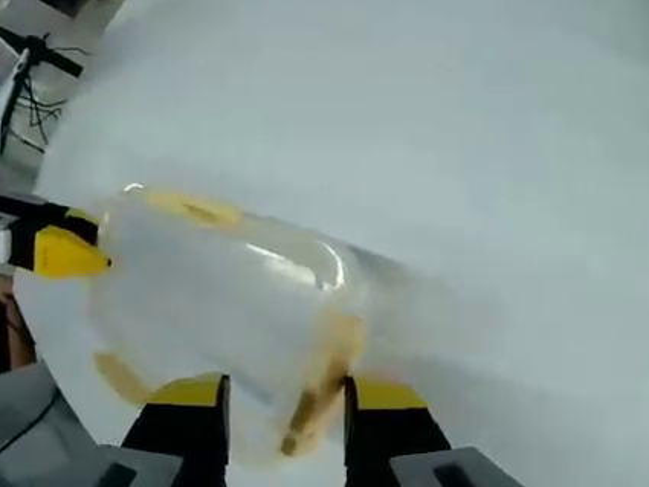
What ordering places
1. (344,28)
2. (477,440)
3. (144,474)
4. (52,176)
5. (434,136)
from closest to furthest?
(144,474)
(477,440)
(434,136)
(344,28)
(52,176)

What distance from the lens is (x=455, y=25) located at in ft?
0.61

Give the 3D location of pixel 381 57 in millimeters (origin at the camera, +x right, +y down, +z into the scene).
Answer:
(45, -135, 206)

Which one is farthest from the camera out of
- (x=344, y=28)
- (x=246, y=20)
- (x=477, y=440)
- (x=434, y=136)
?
(x=246, y=20)

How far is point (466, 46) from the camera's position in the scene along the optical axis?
18.2 centimetres

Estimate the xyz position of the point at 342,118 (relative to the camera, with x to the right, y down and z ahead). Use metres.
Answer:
(0.014, -0.085, 0.210)

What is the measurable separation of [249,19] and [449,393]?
1.207 feet

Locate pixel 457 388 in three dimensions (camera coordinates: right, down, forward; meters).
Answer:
(0.075, 0.079, 0.154)

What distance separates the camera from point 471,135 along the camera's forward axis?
17.4 cm

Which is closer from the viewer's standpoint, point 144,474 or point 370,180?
point 144,474

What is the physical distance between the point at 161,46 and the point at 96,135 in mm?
159

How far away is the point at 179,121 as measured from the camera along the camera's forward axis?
27.9 centimetres

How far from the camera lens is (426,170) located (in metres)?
0.18

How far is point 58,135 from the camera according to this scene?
454mm

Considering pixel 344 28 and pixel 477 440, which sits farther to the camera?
pixel 344 28

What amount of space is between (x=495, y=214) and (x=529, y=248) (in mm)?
27

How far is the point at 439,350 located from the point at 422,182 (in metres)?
0.10

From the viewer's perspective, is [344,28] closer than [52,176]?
Yes

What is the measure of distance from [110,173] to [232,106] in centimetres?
19.3

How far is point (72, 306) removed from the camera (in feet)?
1.02

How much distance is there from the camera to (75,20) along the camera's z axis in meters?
3.15

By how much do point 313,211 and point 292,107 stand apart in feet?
0.28

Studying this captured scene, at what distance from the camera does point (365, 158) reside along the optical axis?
19.8cm
